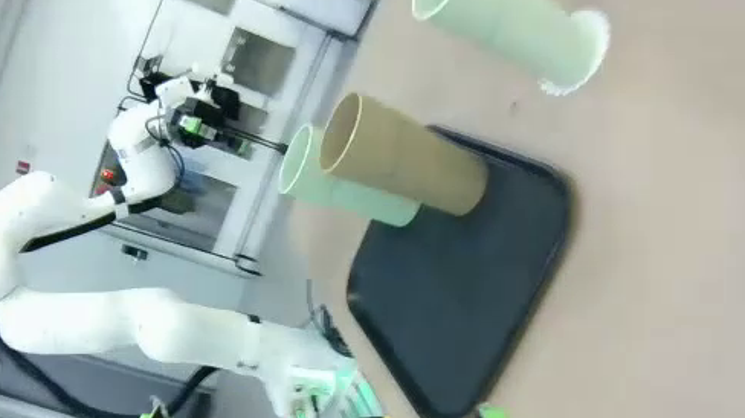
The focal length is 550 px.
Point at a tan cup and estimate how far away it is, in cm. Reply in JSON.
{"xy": [374, 147], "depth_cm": 48.6}
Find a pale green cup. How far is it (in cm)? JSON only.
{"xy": [303, 179], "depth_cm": 60.0}
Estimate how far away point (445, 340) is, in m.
0.530
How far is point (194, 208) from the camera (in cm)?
423.5
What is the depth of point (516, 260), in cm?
46.4
